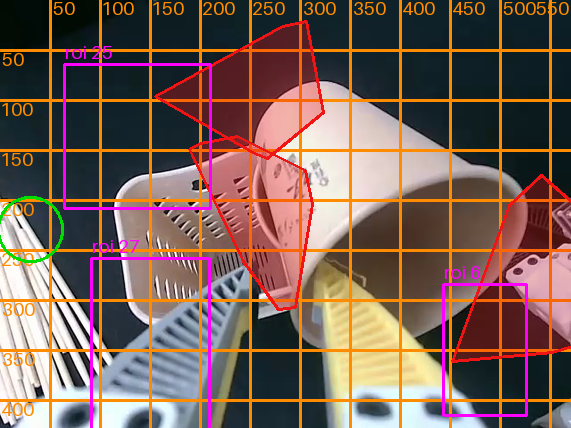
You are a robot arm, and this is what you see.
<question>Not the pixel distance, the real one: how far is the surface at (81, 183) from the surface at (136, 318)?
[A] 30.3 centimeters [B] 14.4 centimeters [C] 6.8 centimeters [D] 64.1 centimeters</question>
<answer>[B] 14.4 centimeters</answer>
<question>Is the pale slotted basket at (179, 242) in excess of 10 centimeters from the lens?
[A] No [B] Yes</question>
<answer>[B] Yes</answer>
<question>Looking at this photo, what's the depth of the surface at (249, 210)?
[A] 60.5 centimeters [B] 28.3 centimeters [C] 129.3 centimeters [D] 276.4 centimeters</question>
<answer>[B] 28.3 centimeters</answer>
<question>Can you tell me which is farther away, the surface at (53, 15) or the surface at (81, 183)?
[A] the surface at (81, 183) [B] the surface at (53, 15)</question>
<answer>[B] the surface at (53, 15)</answer>
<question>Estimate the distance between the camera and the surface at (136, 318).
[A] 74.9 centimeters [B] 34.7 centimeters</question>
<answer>[B] 34.7 centimeters</answer>
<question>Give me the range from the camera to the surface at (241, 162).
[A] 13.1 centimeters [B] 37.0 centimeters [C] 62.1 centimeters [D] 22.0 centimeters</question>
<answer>[D] 22.0 centimeters</answer>
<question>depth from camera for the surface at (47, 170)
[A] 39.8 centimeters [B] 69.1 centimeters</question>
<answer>[A] 39.8 centimeters</answer>
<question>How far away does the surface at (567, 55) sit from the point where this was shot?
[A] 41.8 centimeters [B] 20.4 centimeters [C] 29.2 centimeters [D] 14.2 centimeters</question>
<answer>[A] 41.8 centimeters</answer>
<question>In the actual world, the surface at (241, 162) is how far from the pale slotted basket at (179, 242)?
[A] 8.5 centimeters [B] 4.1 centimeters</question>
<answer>[A] 8.5 centimeters</answer>
